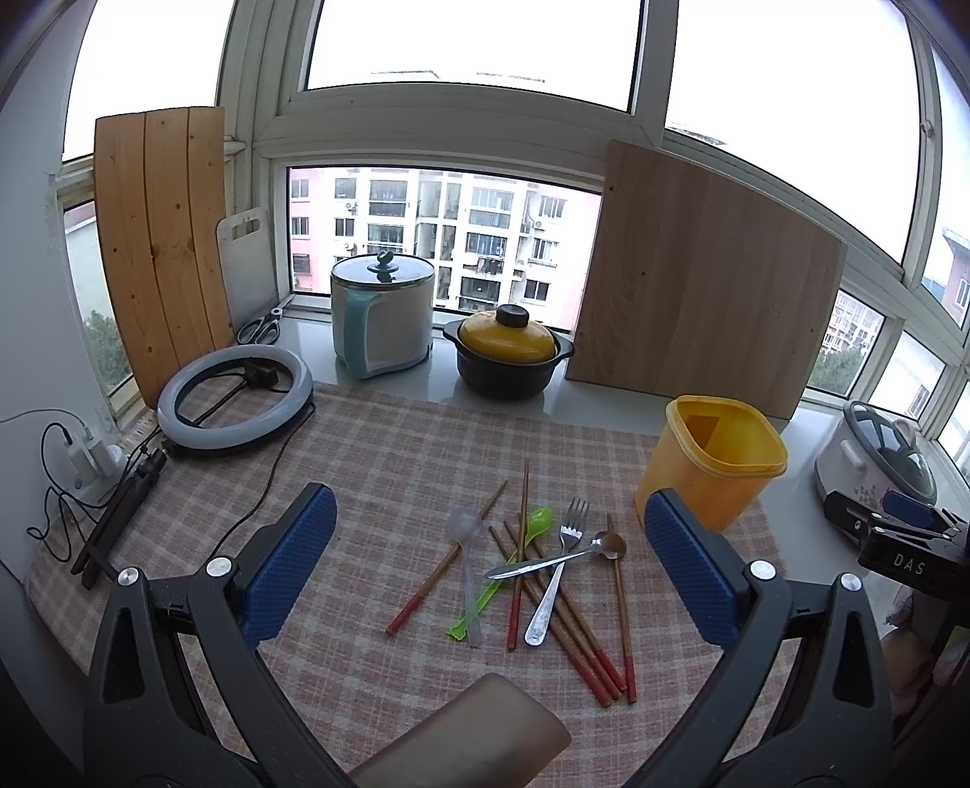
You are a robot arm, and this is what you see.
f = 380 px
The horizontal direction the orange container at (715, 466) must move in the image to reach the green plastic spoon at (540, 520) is left.
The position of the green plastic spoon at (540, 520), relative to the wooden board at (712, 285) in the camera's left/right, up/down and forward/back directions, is 12.2 inches left, 11.6 inches down and 6.2 inches back.
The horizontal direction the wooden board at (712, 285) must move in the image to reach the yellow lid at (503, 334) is left.
